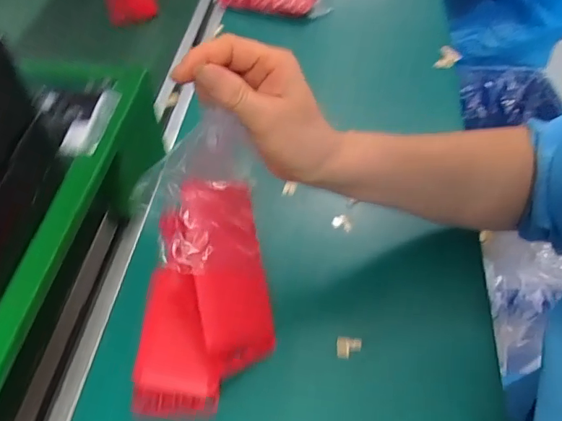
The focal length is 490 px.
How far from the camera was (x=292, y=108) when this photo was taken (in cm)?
29.8

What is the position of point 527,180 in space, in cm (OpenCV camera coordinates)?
(18.3, -2.2, 38.3)

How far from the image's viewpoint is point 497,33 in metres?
0.850

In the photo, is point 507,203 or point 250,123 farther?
point 507,203

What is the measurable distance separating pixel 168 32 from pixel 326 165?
0.536m

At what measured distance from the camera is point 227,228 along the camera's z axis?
347mm

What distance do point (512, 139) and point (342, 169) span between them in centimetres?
14.2

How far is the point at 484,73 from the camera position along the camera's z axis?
833 millimetres

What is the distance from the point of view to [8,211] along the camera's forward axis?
11.63 inches

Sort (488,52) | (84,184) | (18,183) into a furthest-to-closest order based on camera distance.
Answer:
(488,52) > (84,184) > (18,183)

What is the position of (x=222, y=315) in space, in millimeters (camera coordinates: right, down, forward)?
(-43, 76, 346)

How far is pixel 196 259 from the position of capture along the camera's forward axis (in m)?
0.339

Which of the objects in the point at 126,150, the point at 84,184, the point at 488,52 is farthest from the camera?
the point at 488,52

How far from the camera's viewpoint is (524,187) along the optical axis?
1.264ft

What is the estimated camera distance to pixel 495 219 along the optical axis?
403 mm

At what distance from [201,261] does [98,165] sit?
0.104 m

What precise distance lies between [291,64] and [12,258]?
218 mm

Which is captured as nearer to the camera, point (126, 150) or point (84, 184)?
point (84, 184)

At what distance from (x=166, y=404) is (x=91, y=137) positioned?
202mm

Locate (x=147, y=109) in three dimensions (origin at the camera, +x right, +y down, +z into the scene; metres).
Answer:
(-0.122, -0.091, 0.432)

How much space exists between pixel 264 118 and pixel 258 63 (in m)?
0.032

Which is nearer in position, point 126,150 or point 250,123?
point 250,123

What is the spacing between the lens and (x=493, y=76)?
83.4 cm
